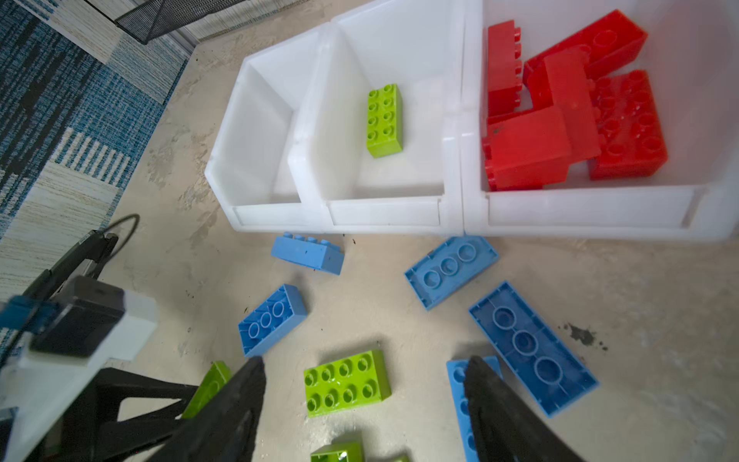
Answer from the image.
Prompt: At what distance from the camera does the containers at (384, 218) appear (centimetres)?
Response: 20cm

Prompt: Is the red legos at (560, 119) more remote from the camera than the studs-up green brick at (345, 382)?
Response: no

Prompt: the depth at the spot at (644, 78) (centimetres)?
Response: 16cm

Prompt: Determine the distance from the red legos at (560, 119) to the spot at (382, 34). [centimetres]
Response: 17cm

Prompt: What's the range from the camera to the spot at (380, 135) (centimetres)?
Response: 25cm

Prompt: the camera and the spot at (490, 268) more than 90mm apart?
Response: yes

